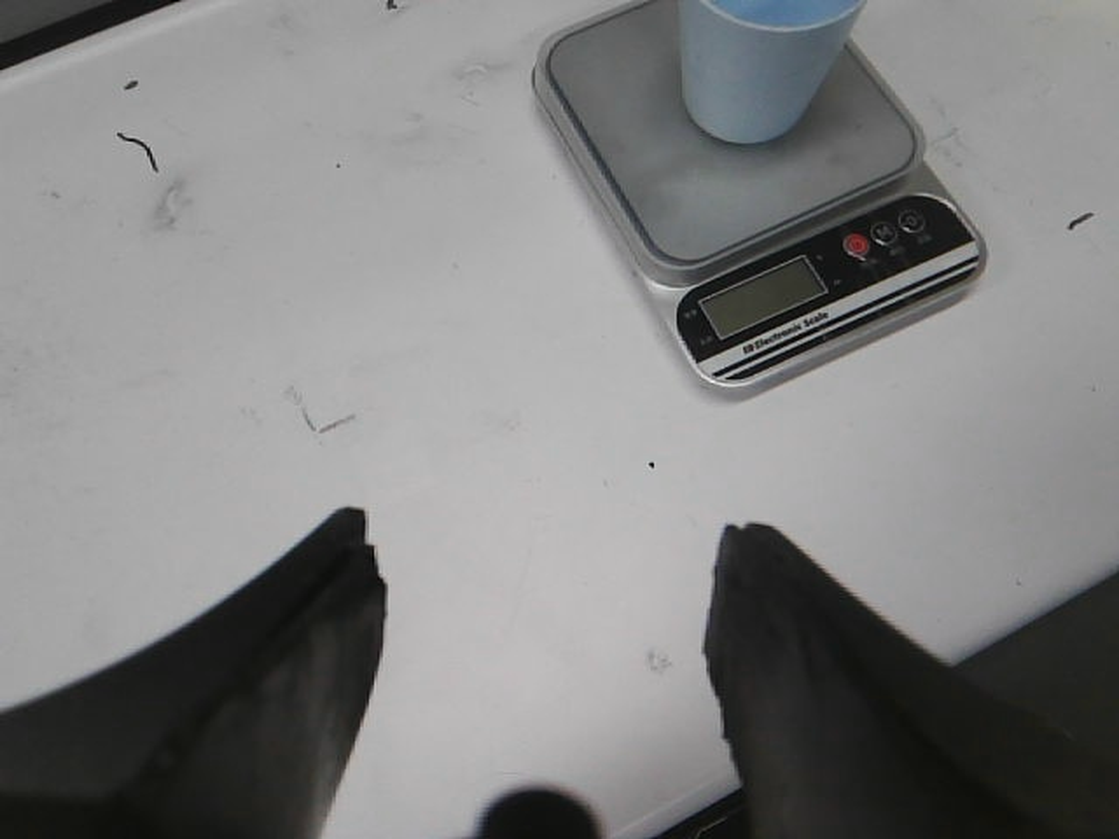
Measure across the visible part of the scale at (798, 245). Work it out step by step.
Actual size ~ 14.5 cm
Opposite edges: (625, 241), (890, 91)
Size in the image = sqrt((890 - 625)**2 + (241 - 91)**2) = 305 px
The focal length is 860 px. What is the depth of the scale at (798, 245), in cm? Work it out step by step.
Depth = focal length * actual size / size in the image = 860 * 14.5 / 305 = 40.9 cm
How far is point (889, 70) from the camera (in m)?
0.452
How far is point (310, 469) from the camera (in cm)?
37.9
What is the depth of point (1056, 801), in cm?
6.2
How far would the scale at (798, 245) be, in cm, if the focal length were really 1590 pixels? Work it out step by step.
Depth = focal length * actual size / size in the image = 1590 * 14.5 / 305 = 75.6 cm
